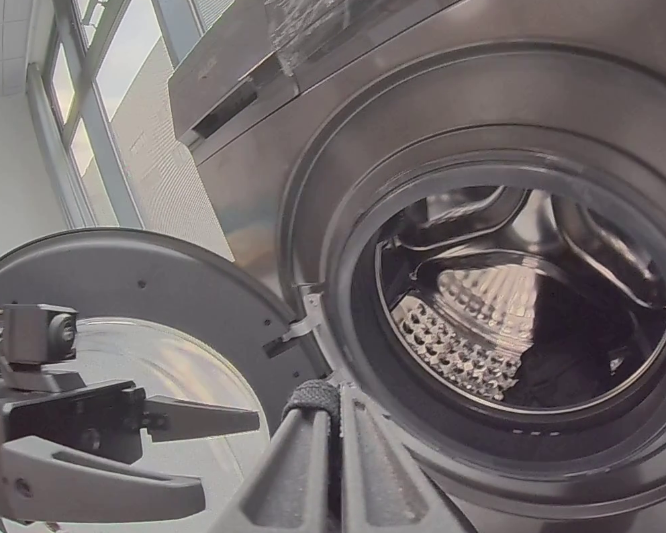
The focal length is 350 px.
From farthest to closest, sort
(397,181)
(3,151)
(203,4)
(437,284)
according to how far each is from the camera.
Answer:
(3,151), (203,4), (437,284), (397,181)

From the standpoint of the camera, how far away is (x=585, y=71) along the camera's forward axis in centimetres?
14.9

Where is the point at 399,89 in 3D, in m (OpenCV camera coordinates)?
(0.047, -0.123, 0.222)

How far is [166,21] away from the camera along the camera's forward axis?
109.2cm

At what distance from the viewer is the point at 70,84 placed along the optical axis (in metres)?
2.33

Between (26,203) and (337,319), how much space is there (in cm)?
398.1

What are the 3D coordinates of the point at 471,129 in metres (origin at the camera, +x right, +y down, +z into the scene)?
(0.093, -0.088, 0.209)

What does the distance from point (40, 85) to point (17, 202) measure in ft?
4.27

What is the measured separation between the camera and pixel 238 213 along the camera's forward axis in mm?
386

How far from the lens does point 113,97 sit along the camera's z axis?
1953mm

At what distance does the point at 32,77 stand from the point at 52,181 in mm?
1188

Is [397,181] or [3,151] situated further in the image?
[3,151]

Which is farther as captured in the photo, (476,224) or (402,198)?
(476,224)

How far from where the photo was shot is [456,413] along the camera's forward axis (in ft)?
1.31

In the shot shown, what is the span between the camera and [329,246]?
33.5 centimetres

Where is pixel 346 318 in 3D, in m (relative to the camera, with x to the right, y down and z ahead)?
(0.014, 0.054, 0.365)

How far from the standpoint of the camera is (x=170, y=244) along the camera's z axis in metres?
0.32

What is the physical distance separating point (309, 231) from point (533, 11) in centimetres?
26.4

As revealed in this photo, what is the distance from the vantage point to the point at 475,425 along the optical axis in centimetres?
37.9

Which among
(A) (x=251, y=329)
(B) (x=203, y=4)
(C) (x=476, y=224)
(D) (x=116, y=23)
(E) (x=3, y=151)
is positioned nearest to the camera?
(A) (x=251, y=329)

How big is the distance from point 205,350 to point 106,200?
2.91 meters

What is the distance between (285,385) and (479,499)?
27.1cm

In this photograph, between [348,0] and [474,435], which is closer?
[348,0]
